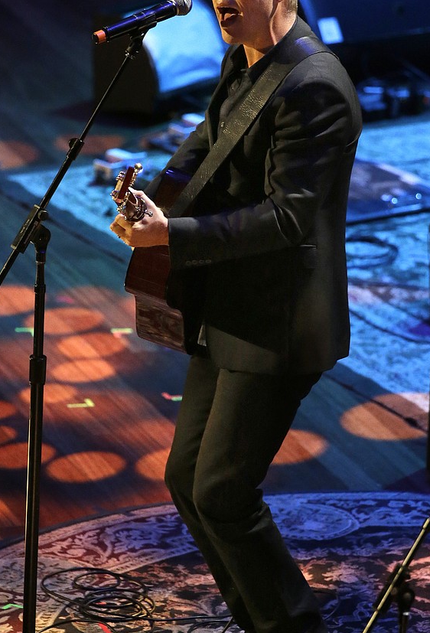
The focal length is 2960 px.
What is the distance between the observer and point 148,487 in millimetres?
8876

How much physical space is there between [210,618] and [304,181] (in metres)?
1.91

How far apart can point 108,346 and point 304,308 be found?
16.0 feet

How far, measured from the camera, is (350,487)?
9023 millimetres

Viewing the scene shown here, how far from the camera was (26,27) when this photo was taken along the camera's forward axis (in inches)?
700

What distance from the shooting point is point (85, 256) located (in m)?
12.7

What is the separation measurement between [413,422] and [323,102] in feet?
14.1

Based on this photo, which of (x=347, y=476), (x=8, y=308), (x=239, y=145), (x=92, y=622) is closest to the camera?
(x=239, y=145)

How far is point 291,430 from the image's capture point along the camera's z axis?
385 inches

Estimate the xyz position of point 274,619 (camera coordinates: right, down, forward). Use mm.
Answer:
(129, 659, 6426)

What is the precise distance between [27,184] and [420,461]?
4.94 metres

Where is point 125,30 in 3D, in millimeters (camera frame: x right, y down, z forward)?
(-171, -550, 5680)

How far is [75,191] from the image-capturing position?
14.2 meters

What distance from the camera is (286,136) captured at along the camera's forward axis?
5.85 m

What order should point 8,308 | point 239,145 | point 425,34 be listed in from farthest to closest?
1. point 425,34
2. point 8,308
3. point 239,145

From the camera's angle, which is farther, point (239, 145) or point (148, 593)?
point (148, 593)

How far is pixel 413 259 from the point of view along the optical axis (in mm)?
13255

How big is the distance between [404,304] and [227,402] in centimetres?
612

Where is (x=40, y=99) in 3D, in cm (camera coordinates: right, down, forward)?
(-97, -120, 1635)

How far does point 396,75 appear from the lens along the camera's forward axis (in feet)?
58.3

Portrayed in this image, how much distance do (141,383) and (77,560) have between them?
8.01ft

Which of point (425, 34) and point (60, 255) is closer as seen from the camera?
point (60, 255)
